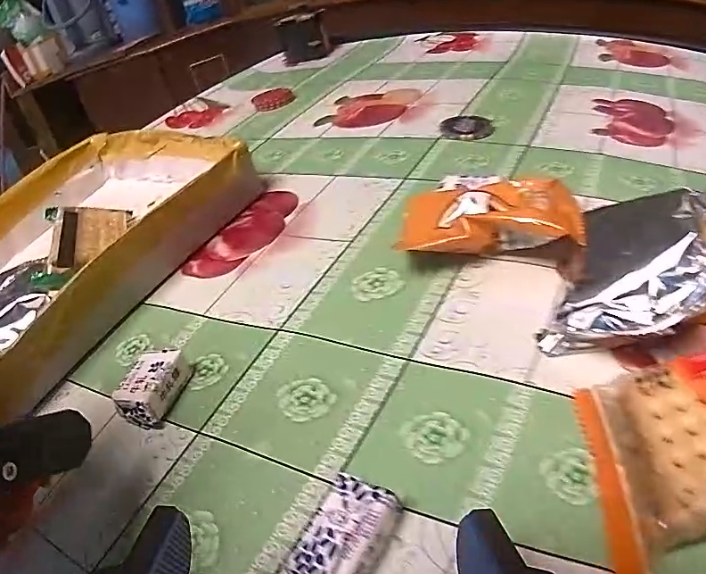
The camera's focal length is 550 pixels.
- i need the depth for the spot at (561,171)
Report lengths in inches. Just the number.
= 11.7
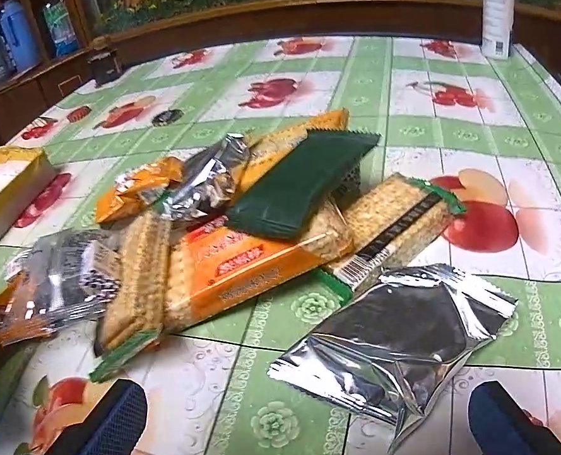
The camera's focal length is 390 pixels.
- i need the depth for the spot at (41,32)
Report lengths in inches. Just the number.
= 51.3
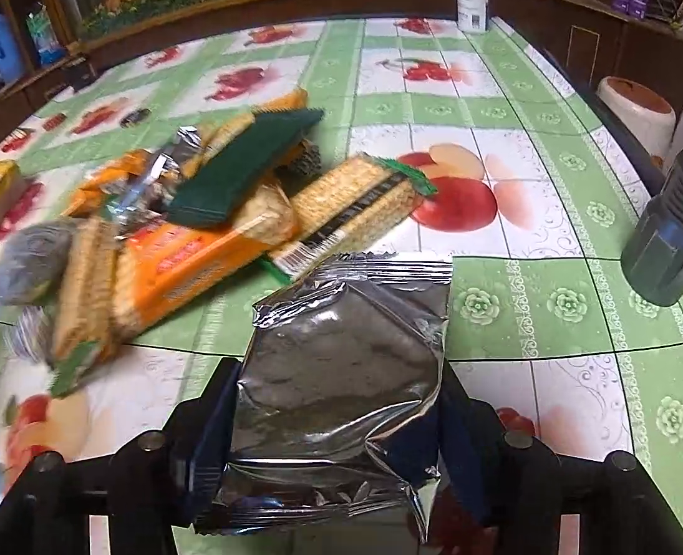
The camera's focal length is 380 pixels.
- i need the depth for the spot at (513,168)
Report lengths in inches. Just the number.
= 9.3
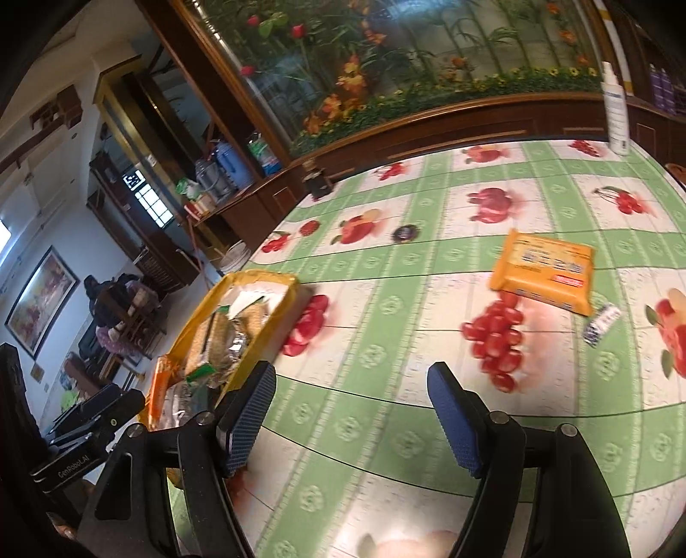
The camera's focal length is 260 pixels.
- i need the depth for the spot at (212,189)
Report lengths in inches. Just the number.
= 58.3
